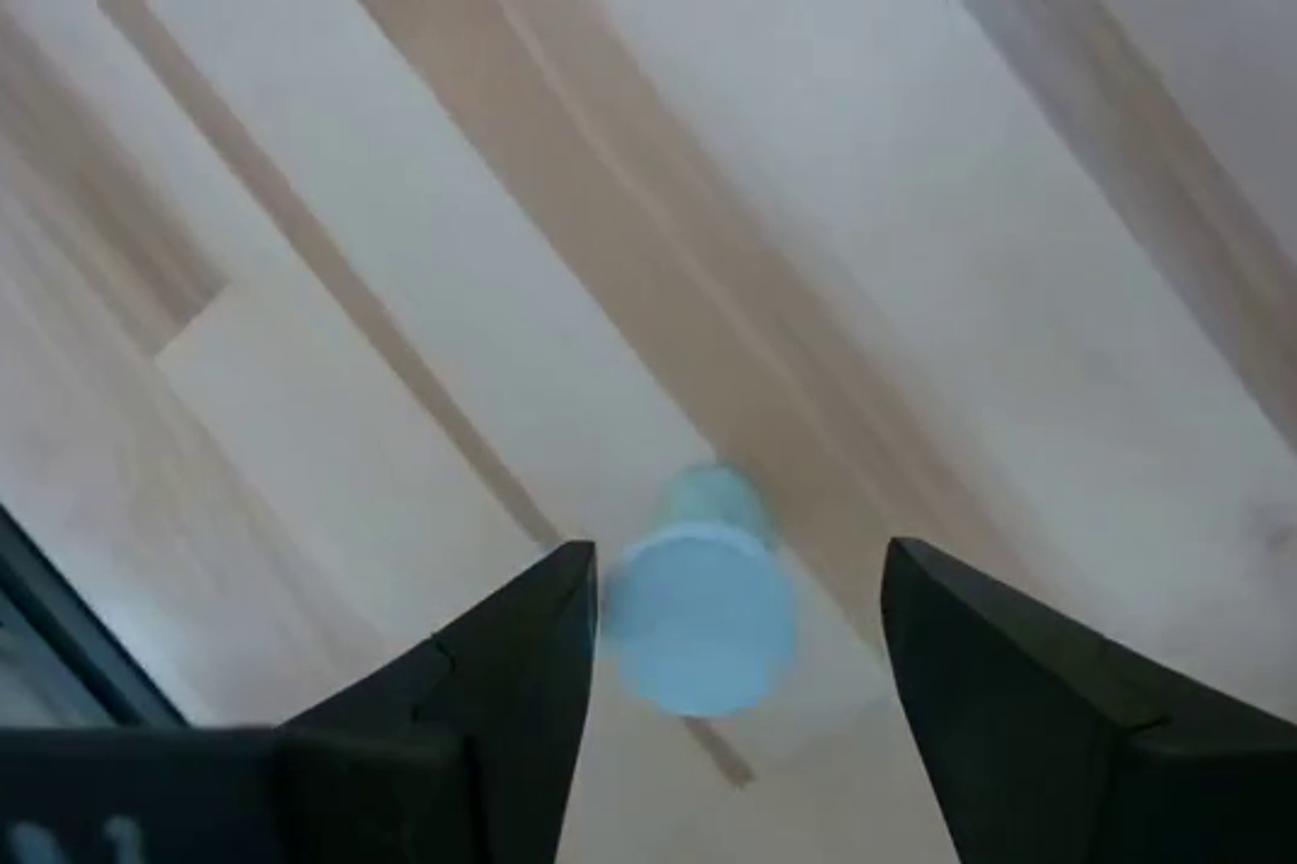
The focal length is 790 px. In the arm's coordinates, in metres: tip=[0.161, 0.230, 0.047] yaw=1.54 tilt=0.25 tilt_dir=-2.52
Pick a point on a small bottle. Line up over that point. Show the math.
Small bottle: at (698, 623)
Going straight down, the gripper lands at: (746, 571)
Gap right in the picture ≈ -0.007 m
Gap up in the picture ≈ -0.007 m
Picture right, in the arm's axes = (cos(yaw), sin(yaw)) = (cos(1.54), sin(1.54)) = (0.031, 1.000)
Picture up, in the arm's axes = (-sin(yaw), cos(yaw)) = (-1.000, 0.031)
Move = gap right × picture right + gap up × picture up = -0.007 × (0.031, 1.000) + (-0.007) × (-1.000, 0.031) = (0.007, -0.007) m
Target = tip + move = (0.161, 0.230) + (0.007, -0.007) = (0.168, 0.223) m
Length of the move = √(0.007² + (-0.007)²) = 0.010 m
Lined up before the move (within 0.02 m)? 0.010 < 0.02, so yes
